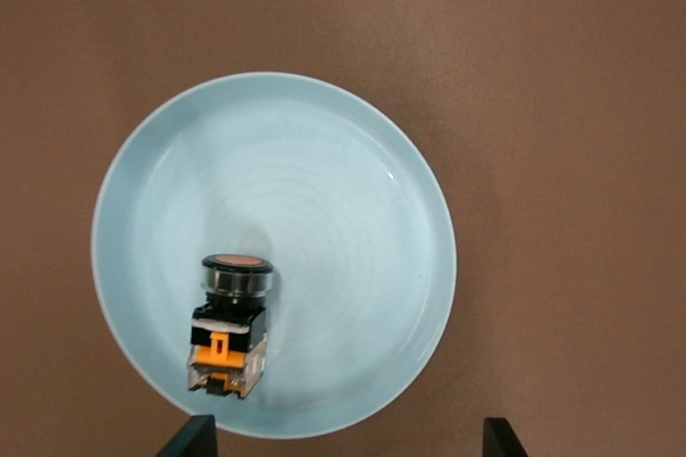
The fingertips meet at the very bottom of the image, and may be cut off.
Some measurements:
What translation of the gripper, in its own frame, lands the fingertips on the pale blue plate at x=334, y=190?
The TCP reaches the pale blue plate at x=334, y=190 after a tool-frame translation of 1.3 cm to the left, 9.7 cm up and 8.1 cm forward.
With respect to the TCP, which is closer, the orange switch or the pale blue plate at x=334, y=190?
From the fingertips, the nearer of the orange switch and the pale blue plate is the orange switch.
